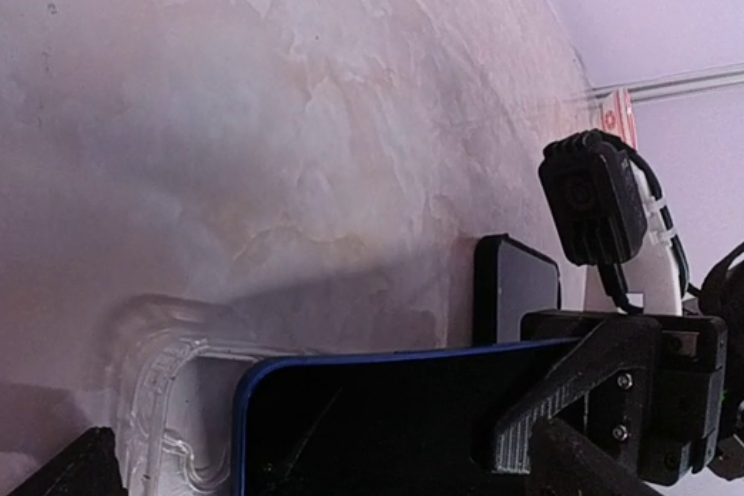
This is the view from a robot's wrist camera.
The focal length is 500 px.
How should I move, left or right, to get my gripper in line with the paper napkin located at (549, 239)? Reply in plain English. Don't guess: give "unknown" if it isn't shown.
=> unknown
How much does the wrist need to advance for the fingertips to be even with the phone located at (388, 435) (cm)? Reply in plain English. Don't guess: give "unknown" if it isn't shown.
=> I'd say 2.6 centimetres.
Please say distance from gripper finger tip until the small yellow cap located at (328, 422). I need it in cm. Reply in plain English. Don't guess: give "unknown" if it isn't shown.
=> unknown
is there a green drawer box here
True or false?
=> False.
